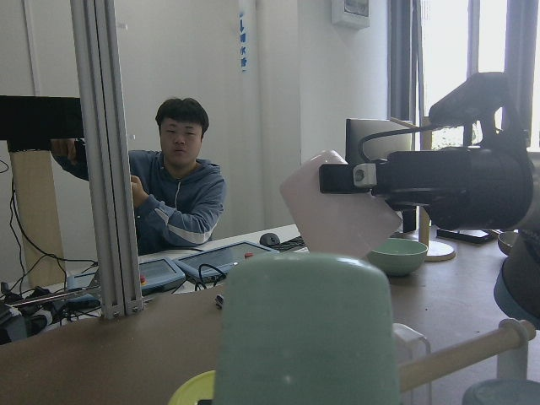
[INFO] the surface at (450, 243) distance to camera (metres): 1.08
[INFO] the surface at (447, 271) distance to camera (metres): 0.86
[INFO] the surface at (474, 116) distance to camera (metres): 0.35
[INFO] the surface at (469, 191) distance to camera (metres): 0.30
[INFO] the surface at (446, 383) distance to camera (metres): 0.47
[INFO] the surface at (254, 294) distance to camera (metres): 0.16
